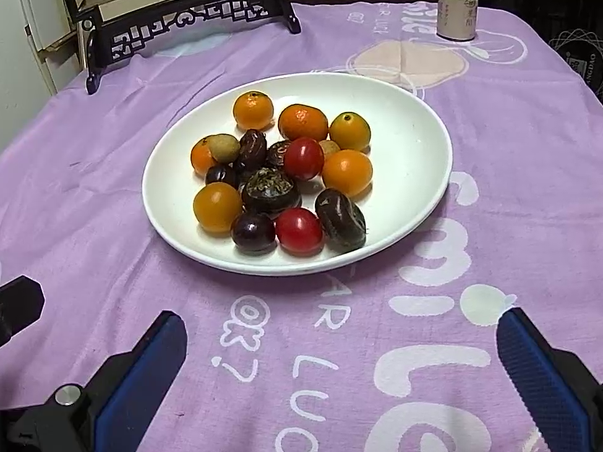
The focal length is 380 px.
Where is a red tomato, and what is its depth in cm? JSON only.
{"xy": [299, 230], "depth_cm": 24.3}
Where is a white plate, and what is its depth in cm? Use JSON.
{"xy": [409, 149], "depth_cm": 32.6}
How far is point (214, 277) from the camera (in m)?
0.254
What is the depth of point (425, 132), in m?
0.325
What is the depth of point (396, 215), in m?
0.271
